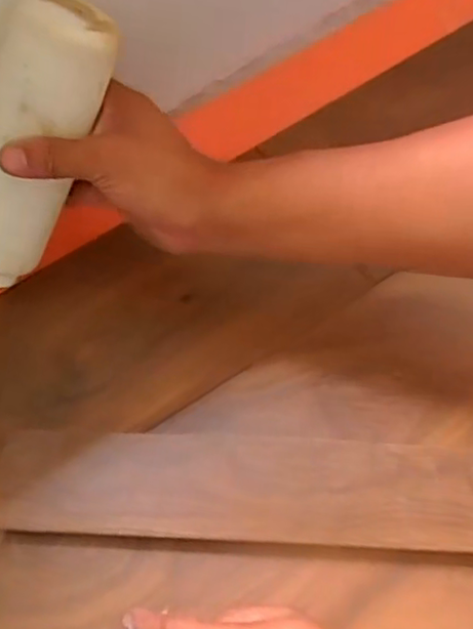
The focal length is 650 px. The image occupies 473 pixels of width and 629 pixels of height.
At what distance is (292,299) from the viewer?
49.5 cm

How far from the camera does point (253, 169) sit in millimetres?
381

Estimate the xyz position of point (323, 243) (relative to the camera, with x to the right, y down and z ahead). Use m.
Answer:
(0.049, -0.041, 0.383)

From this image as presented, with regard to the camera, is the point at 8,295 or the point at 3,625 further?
the point at 8,295

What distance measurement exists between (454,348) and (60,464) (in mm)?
287

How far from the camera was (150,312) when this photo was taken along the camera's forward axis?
0.48 m

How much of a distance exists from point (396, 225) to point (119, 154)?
0.530ft

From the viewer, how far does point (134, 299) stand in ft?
1.59

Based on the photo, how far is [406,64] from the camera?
1.909ft

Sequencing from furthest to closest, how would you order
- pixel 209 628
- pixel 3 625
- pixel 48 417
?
1. pixel 48 417
2. pixel 3 625
3. pixel 209 628

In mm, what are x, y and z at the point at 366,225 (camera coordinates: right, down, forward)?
(71, -49, 374)

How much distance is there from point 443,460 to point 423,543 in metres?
0.06

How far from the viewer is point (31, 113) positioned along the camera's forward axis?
1.224 ft

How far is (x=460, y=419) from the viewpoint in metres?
0.46

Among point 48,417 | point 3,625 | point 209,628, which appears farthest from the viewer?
point 48,417

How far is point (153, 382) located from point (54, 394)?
0.07 metres

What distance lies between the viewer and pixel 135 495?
416 millimetres

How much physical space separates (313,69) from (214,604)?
1.462 ft

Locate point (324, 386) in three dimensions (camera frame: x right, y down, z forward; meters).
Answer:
(0.061, 0.052, 0.475)

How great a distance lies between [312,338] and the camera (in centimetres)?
48.8

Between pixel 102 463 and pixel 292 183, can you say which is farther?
pixel 102 463

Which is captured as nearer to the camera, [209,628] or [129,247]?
[209,628]
